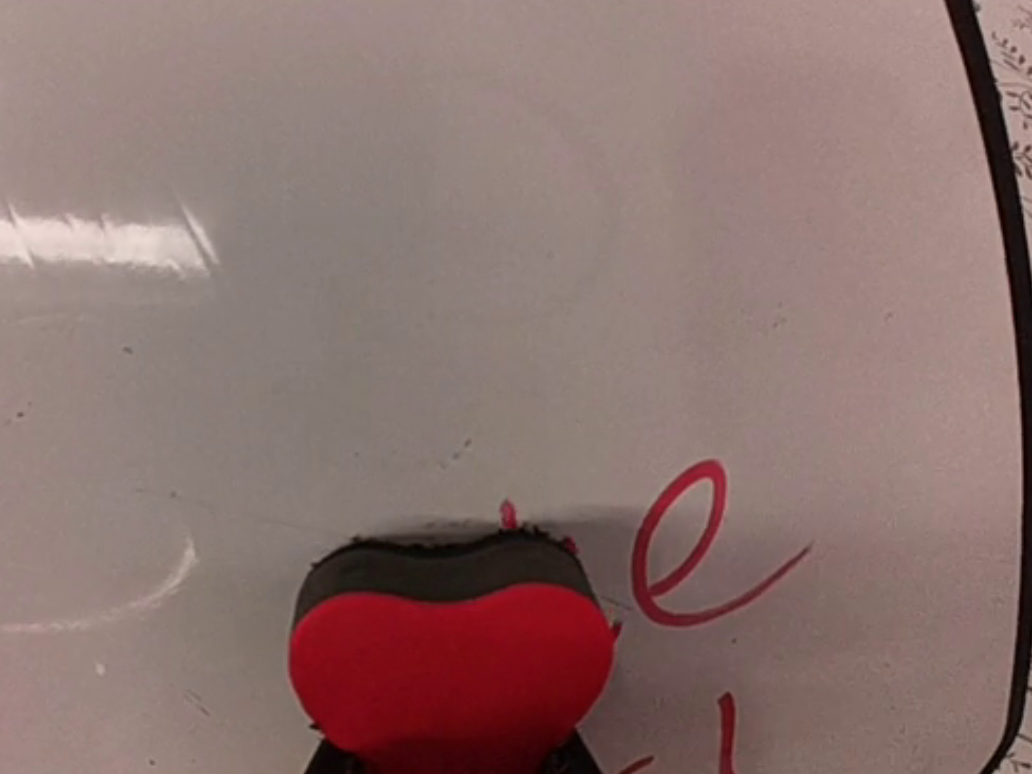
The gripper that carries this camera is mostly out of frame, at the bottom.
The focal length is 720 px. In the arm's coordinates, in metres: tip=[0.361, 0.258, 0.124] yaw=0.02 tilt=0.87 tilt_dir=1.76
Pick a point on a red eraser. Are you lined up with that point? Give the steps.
Red eraser: pixel (451, 660)
Going straight down, the gripper lands at: (453, 741)
Offset right in the picture ≈ 0.005 m
Offset up in the picture ≈ 0.012 m
Picture right, in the arm's axes = (cos(yaw), sin(yaw)) = (cos(0.02), sin(0.02)) = (1.000, 0.020)
Picture up, in the arm's axes = (-sin(yaw), cos(yaw)) = (-0.020, 1.000)
Move = offset right × picture right + offset up × picture up = 0.005 × (1.000, 0.020) + 0.012 × (-0.020, 1.000) = (0.005, 0.012) m
Target = tip + move = (0.361, 0.258) + (0.005, 0.012) = (0.366, 0.270) m
Length of the move = √(0.005² + 0.012²) = 0.013 m
Lined up (within 0.02 m)? 0.013 < 0.02, so yes
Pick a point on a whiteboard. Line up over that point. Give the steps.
Whiteboard: pixel (354, 189)
Going straight down, the gripper lands at: (453, 741)
Offset right in the picture ≈ -0.002 m
Offset up in the picture ≈ 0.062 m
Picture right, in the arm's axes = (cos(yaw), sin(yaw)) = (cos(0.02), sin(0.02)) = (1.000, 0.020)
Picture up, in the arm's axes = (-sin(yaw), cos(yaw)) = (-0.020, 1.000)
Move = offset right × picture right + offset up × picture up = -0.002 × (1.000, 0.020) + 0.062 × (-0.020, 1.000) = (-0.003, 0.062) m
Target = tip + move = (0.361, 0.258) + (-0.003, 0.062) = (0.358, 0.320) m
Length of the move = √((-0.003)² + 0.062²) = 0.062 m
Already lined up (within 0.02 m)? 0.062 ≥ 0.02, so no
